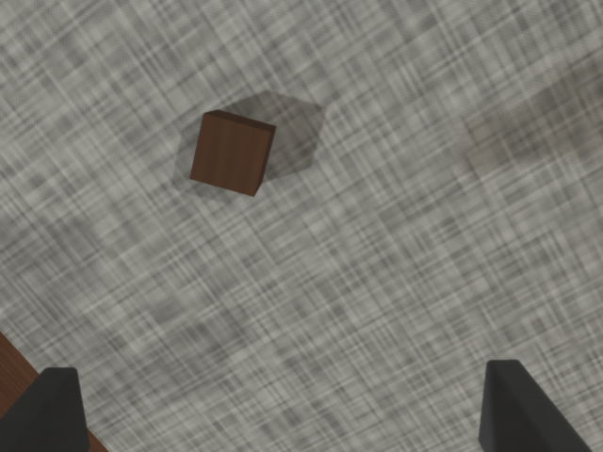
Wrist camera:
> The point at (515, 347) or the cube at (232, 152), which one's closer?
It looks like the cube at (232, 152) is nearer.
> What distance is the point at (314, 293) from the camera at?
Its depth is about 0.230 metres.
> How far into the scene is the point at (122, 450), counting from the camera?
Roughly 0.262 metres from the viewpoint.
> Check: the point at (438, 362) nearer than 0.5 metres to camera? Reply YES or NO.
YES
> Along the viewing direction, how far away is the point at (527, 271)?
Depth: 0.223 metres.
> Estimate the distance between the camera and the point at (12, 268).
The camera is 0.233 metres from the point at (12, 268).
